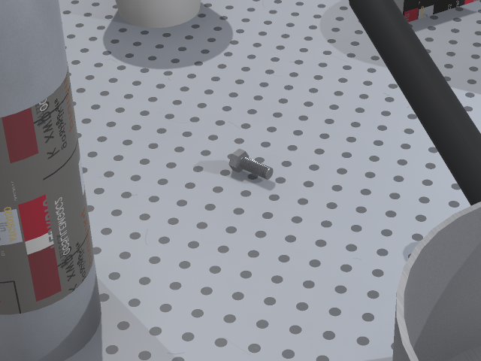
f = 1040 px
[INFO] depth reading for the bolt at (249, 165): 64.2 centimetres.
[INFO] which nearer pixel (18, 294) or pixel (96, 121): Pixel (18, 294).
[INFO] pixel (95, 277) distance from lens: 53.5 centimetres.
